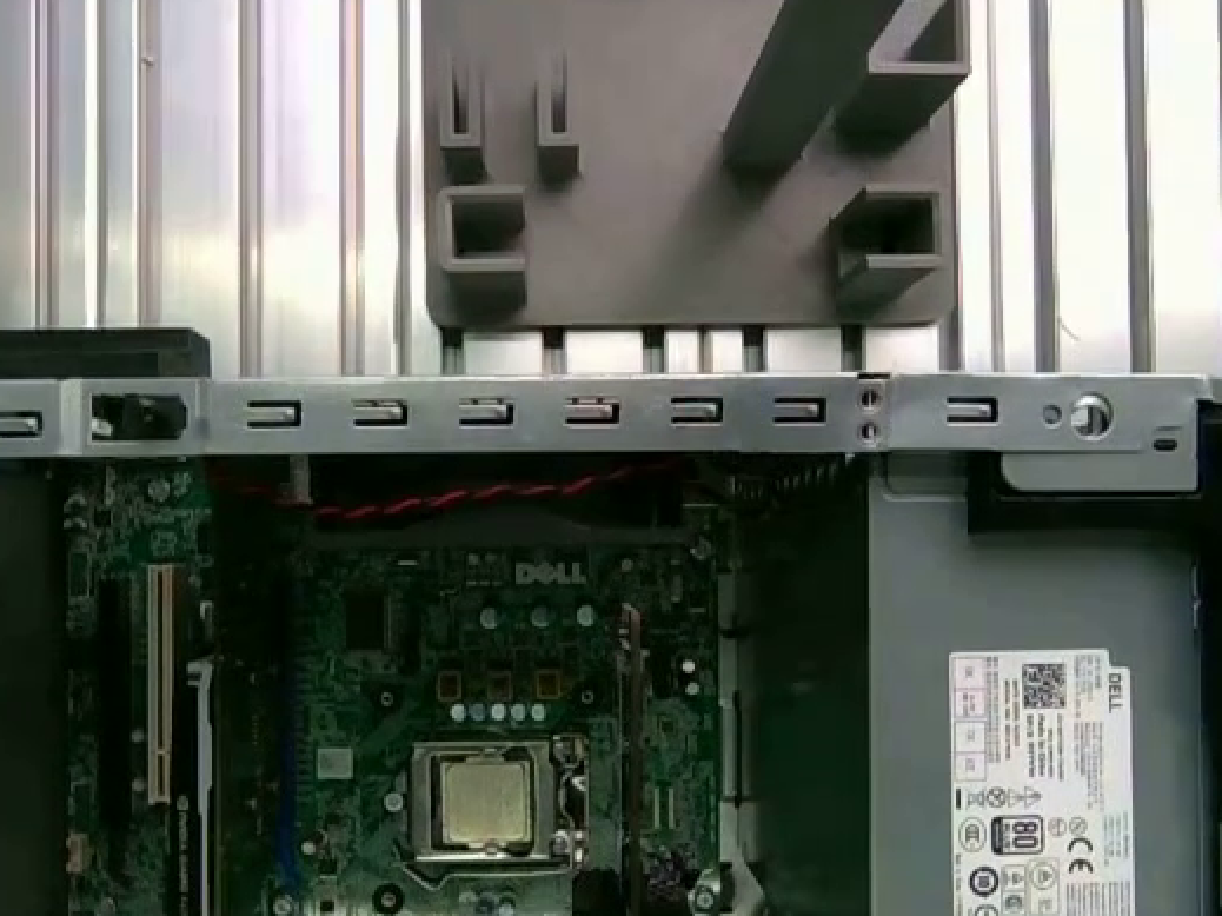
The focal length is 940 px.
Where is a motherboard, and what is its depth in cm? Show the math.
Location: (344, 742)
Edges: (69, 777), (719, 784)
Span in pixels = √((719 − 69)² + (784 − 777)²) = 650 px
True span ≈ 24.2 cm
Distance from the camera = focal length × true span ÷ span in pixels = 940 × 24.2 ÷ 650 = 35.0 cm
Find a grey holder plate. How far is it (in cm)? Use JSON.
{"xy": [589, 201], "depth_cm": 36.2}
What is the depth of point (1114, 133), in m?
0.37
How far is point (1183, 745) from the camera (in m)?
0.21
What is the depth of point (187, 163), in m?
0.36
